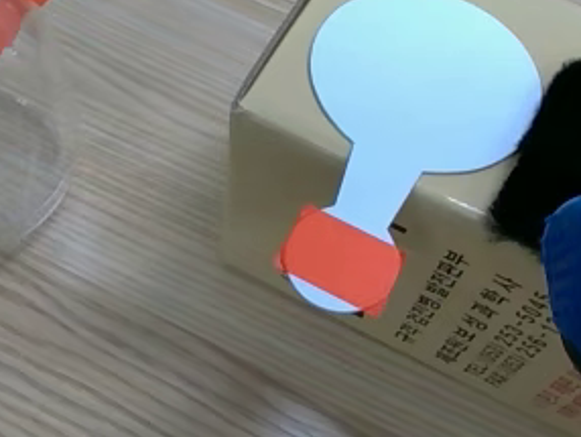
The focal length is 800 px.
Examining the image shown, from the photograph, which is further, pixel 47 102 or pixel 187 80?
pixel 187 80

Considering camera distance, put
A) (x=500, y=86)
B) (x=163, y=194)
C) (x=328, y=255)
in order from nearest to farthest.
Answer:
1. (x=328, y=255)
2. (x=500, y=86)
3. (x=163, y=194)

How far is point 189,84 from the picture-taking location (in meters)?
0.356

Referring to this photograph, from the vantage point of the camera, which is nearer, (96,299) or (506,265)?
(506,265)

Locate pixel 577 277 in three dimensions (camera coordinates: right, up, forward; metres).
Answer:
(0.039, -0.008, 0.107)

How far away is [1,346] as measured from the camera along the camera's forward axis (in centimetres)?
29.2

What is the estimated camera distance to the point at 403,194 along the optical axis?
216 millimetres

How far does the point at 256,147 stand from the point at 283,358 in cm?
9.9

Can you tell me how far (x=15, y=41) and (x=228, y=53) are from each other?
0.127 meters

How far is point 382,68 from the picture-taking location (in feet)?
0.774

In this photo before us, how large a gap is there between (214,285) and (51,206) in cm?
7.1

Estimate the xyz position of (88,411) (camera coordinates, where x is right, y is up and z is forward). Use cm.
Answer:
(-7.2, -6.8, 28.3)

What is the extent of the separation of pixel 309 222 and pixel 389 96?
0.159 feet

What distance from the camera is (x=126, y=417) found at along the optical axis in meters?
0.284

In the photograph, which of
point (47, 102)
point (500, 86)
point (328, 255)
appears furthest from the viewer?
point (47, 102)

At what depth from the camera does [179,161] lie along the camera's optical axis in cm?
33.6

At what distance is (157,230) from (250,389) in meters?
0.075

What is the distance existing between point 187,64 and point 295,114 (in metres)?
0.150

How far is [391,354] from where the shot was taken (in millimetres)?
304

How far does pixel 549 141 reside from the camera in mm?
226

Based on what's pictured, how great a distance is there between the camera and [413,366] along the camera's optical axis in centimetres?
30.2

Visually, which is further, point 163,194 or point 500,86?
point 163,194

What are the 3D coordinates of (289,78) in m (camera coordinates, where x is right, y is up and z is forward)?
(0.000, 0.041, 0.232)
